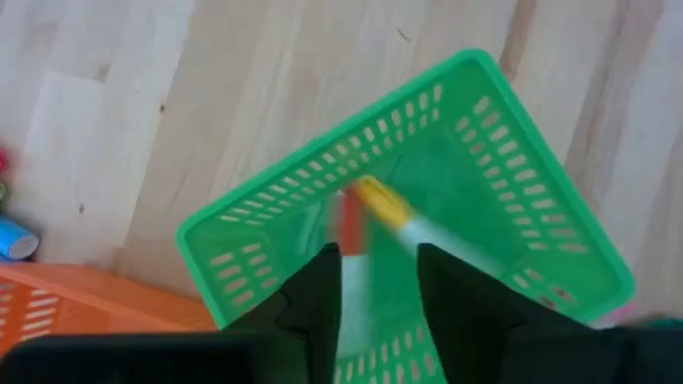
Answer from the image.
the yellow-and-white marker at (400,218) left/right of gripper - right
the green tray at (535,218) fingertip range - 3.7 inches
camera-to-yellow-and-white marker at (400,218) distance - 7.0 inches
